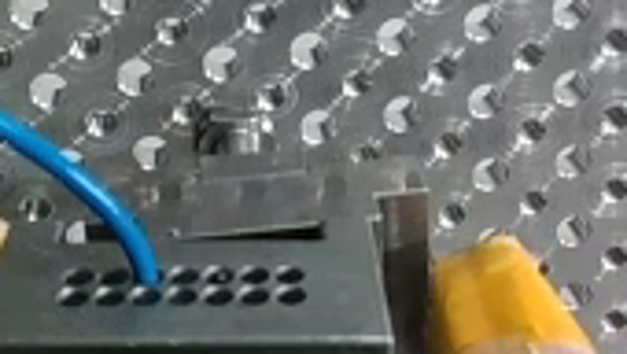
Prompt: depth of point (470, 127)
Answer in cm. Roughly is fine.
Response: Depth: 27 cm.

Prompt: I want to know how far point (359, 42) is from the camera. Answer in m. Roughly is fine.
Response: 0.25 m, roughly.

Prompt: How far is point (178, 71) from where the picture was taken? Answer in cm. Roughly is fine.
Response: Approximately 25 cm.

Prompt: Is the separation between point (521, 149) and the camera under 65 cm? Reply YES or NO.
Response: YES

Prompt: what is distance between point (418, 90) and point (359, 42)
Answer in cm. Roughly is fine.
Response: I'd say 2 cm.

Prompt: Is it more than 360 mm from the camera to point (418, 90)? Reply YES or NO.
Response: NO

